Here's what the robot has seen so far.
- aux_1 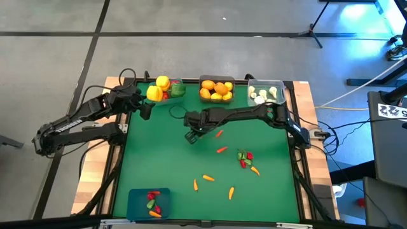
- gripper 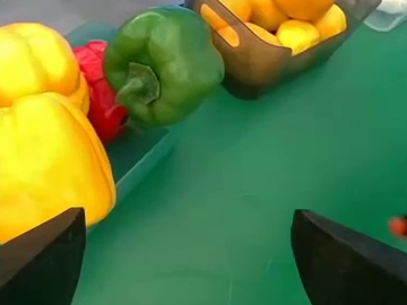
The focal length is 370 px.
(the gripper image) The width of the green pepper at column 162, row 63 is 73 mm.
